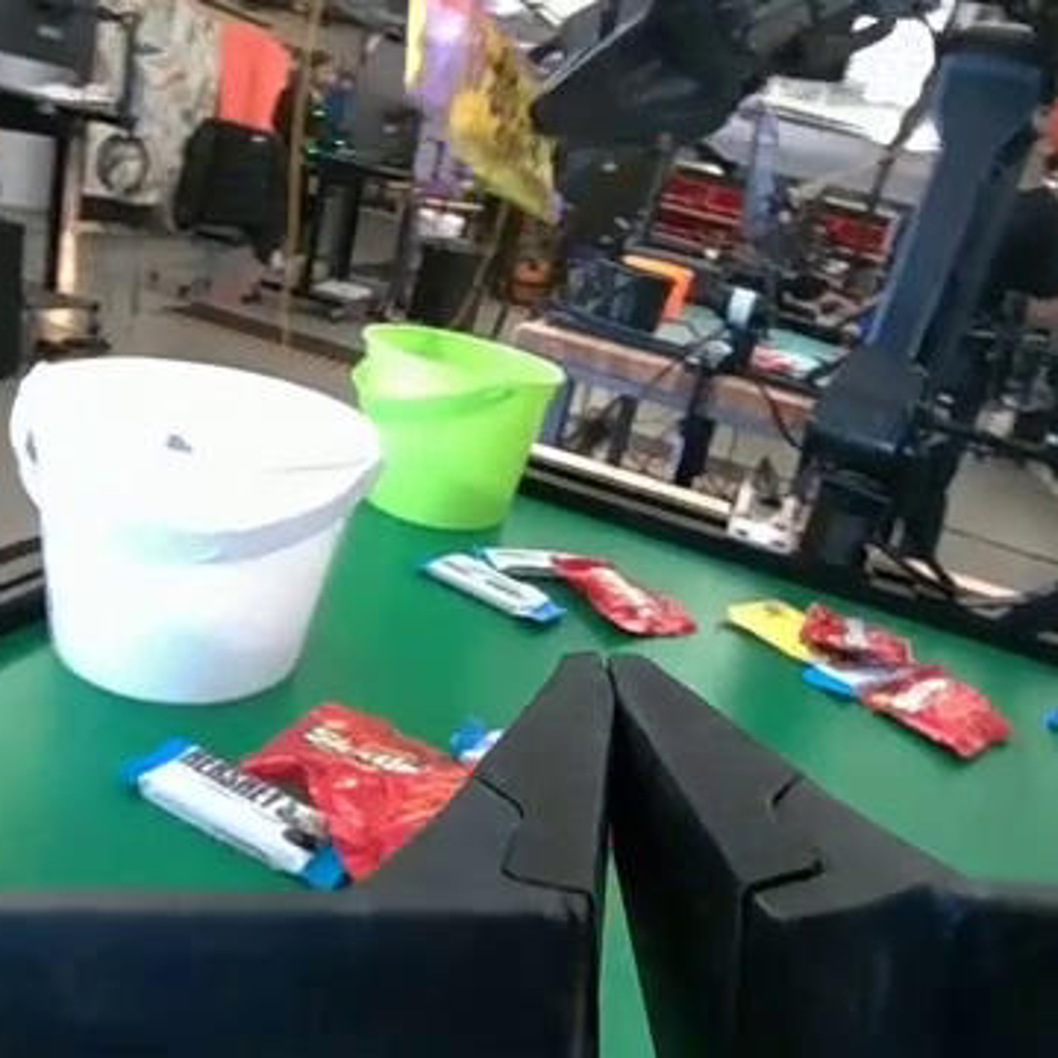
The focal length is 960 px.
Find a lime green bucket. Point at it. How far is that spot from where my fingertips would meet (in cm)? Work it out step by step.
Where the fingertips would meet: at (615, 704), depth: about 11.0 cm
Lime green bucket: at (456, 392), depth: about 62.8 cm
Ahead = object depth - fingertip depth = 62.8 - 11.0 = 51.8 cm
Right of the fingertips: about -5.6 cm
Down from the fingertips: about -11.5 cm
Straight-line distance = sqrt(ahead^2 + right^2 + down^2) = sqrt(51.8^2 + (-5.6)^2 + (-11.5)^2) = 53.4 cm
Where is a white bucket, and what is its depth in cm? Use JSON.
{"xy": [198, 468], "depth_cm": 35.3}
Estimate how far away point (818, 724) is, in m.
0.527
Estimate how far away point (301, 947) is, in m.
0.035
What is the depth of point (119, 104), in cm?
414.4
